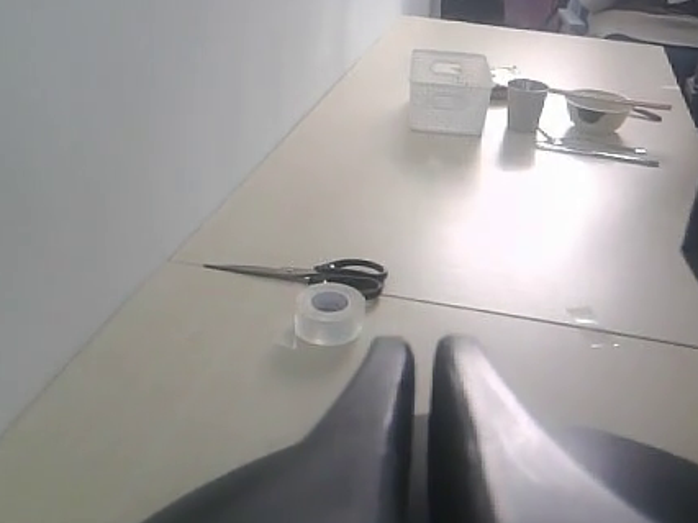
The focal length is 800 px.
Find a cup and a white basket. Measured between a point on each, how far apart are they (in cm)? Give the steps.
Cup: at (525, 104), depth ≈ 129.0 cm
White basket: at (449, 92), depth ≈ 125.1 cm
Gap in the image plane ≈ 12.2 cm
Depth gap = 129.0 − 125.1 = 3.9 cm
Distance = √(gap in the image plane² + depth gap²) = √(12.2² + 3.9²) = 12.8 cm
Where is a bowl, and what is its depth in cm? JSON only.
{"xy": [598, 107], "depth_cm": 130.6}
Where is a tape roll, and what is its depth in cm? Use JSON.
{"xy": [330, 312], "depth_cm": 77.8}
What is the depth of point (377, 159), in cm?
114.1
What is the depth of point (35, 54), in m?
0.578
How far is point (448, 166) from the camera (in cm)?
115.0
